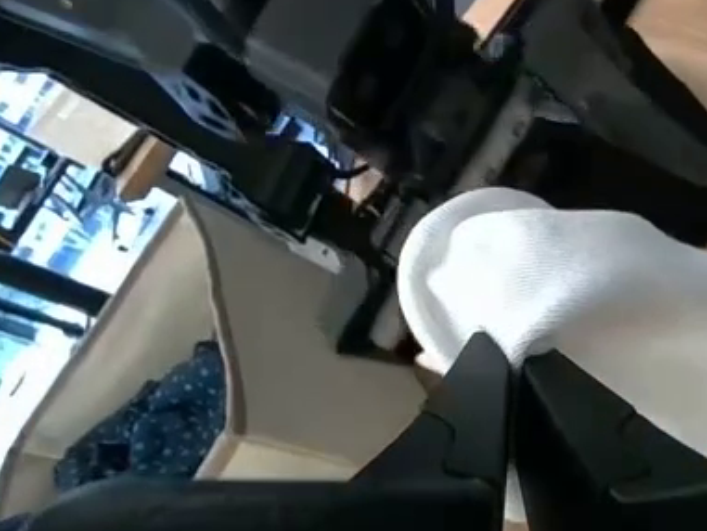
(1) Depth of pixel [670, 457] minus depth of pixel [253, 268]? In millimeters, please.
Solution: Estimated -409 millimeters.
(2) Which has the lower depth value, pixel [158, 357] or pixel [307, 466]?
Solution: Pixel [307, 466] is the nearer one.
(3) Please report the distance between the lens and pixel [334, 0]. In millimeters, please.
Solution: It's 179 millimeters away.
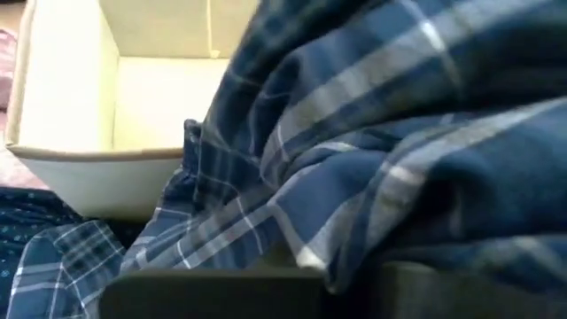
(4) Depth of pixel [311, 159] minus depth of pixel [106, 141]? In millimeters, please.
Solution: Estimated -272 millimeters.
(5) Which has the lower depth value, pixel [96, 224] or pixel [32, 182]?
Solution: Pixel [96, 224] is the nearer one.
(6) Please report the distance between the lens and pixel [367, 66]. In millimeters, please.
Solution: It's 74 millimeters away.
